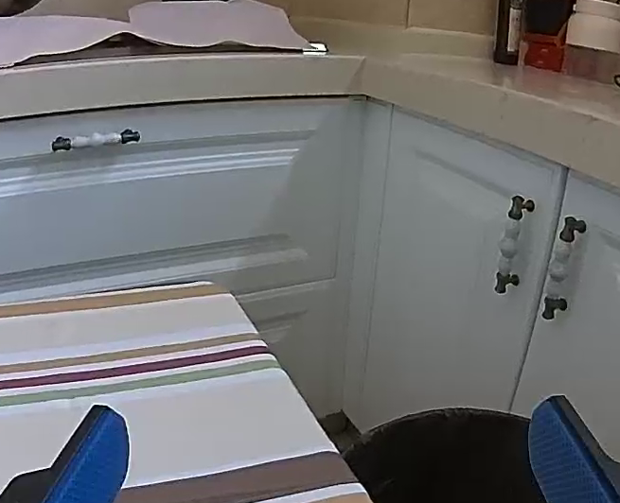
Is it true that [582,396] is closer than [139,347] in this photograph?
No

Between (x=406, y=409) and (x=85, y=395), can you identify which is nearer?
(x=85, y=395)

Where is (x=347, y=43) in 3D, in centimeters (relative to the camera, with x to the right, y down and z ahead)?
(7.4, -41.8, 111.2)

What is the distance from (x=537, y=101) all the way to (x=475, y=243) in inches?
8.65

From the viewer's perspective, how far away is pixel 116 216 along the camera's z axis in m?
0.790

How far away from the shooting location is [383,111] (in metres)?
0.857

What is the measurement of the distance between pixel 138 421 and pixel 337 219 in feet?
2.125

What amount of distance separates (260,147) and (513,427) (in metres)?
0.549

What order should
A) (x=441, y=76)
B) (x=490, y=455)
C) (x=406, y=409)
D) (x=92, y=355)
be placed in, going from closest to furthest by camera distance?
(x=92, y=355) → (x=490, y=455) → (x=441, y=76) → (x=406, y=409)

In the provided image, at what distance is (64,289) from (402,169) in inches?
20.72

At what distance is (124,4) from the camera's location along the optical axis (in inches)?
46.00

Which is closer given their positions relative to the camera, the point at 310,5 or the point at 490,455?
the point at 490,455

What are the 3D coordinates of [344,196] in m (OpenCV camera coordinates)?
(0.056, -0.090, 0.945)

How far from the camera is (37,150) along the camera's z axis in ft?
2.289

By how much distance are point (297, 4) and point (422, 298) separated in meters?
0.829

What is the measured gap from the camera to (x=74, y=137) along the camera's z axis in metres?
0.712

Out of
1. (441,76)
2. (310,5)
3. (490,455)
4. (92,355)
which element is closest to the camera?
(92,355)

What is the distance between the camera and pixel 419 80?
736 mm

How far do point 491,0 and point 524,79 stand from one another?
0.357 metres

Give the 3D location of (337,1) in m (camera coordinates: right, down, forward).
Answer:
(0.055, -0.527, 1.143)

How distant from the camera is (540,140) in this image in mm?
566

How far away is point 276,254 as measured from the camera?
93.8cm

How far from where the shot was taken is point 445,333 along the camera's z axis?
804mm
